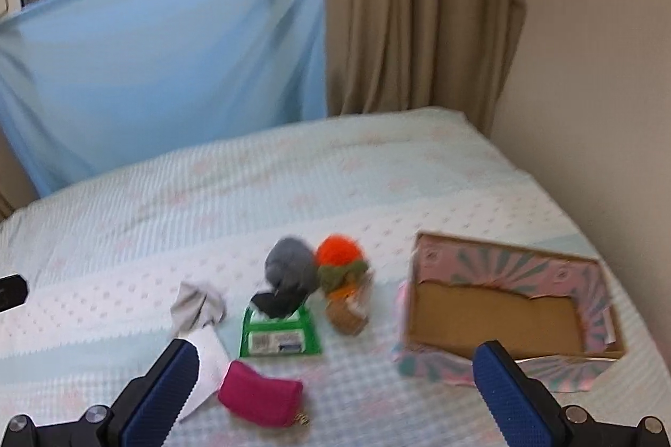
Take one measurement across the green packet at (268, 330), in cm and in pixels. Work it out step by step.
Actual size ≈ 10.2 cm
Endpoints: (242, 331), (315, 329)
Apparent size = √((315 - 242)² + (331 - 329)²) = 73 px
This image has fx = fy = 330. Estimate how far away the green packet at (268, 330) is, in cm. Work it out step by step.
Depth = focal length · actual size / apparent size = 330 · 10.2 / 73 = 46.1 cm
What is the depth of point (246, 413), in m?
0.35
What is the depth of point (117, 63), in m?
0.72
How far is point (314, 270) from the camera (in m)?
0.46
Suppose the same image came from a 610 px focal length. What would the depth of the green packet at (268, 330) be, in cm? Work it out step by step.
Depth = focal length · actual size / apparent size = 610 · 10.2 / 73 = 85.2 cm
